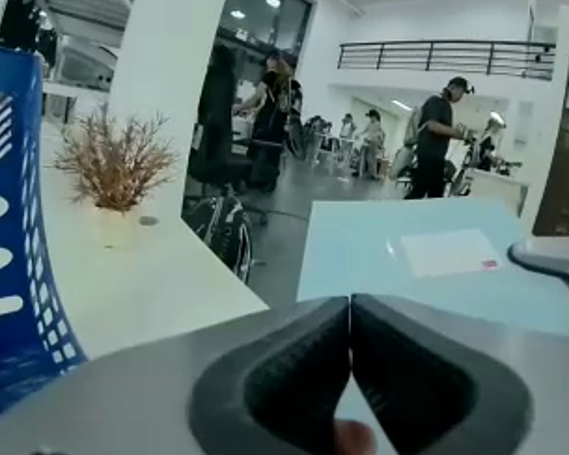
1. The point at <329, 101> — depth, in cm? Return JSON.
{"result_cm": 646.4}
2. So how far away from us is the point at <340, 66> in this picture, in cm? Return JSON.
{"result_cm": 620.2}
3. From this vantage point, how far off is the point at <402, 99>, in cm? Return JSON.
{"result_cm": 542.0}
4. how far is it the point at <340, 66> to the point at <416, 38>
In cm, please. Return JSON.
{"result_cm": 207.3}
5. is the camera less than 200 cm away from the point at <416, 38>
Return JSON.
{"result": false}
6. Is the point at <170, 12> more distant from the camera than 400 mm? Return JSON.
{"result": true}
